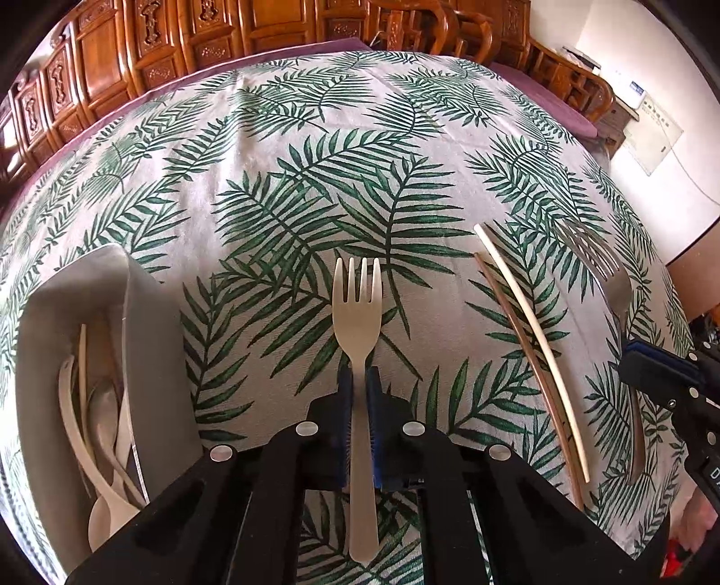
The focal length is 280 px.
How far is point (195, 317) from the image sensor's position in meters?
0.137

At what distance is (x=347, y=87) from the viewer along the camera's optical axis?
255 millimetres

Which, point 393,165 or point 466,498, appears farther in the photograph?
point 393,165

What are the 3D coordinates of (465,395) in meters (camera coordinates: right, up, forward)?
(0.054, -0.046, 0.130)

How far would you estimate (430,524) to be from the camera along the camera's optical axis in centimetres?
4.5

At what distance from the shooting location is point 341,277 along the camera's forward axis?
146 mm

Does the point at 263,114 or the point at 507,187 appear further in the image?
the point at 263,114

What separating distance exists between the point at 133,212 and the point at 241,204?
0.111 metres

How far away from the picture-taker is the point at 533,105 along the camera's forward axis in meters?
0.313

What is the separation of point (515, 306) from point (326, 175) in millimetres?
157

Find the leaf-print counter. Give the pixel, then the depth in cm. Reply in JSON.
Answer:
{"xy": [315, 158], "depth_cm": 19.2}

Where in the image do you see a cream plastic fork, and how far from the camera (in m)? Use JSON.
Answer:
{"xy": [358, 311], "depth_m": 0.139}

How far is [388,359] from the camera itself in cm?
13.6

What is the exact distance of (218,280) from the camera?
0.479 ft

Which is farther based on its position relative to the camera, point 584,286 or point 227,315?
point 584,286

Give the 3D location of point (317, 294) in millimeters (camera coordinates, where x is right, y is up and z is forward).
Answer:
(-23, 7, 147)

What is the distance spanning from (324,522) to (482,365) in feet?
0.377

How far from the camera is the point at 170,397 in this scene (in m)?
0.099

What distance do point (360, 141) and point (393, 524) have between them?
0.871 ft

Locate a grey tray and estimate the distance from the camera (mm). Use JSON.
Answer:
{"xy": [153, 342], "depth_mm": 97}
